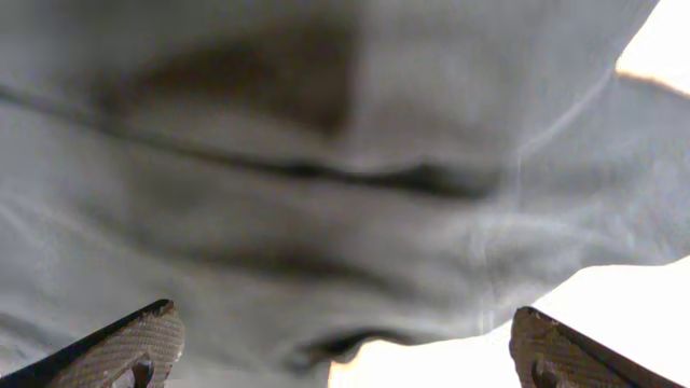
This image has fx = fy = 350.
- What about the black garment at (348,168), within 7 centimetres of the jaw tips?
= no
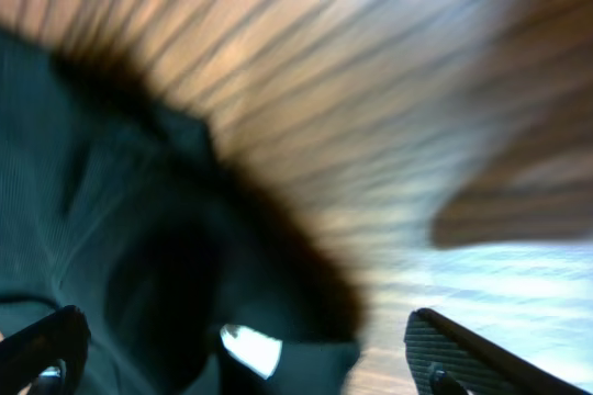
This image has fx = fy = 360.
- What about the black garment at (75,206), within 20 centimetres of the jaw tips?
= yes
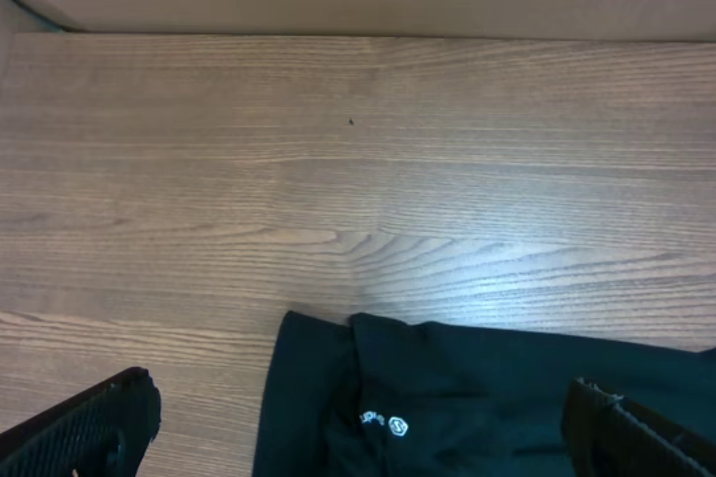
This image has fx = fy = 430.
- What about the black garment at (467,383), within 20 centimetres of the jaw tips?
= no
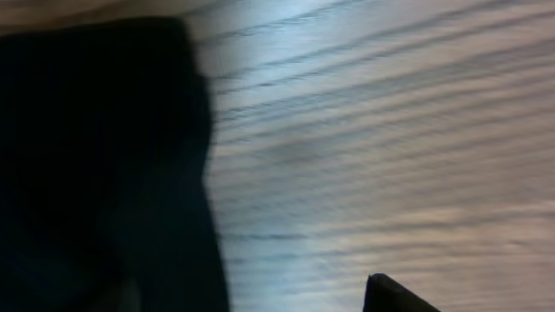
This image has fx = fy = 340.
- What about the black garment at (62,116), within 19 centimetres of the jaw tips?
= yes
